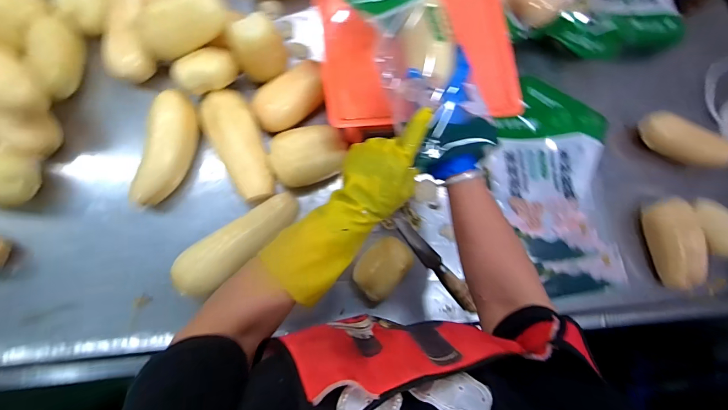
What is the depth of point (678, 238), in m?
0.60
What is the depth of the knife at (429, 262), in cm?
59.7
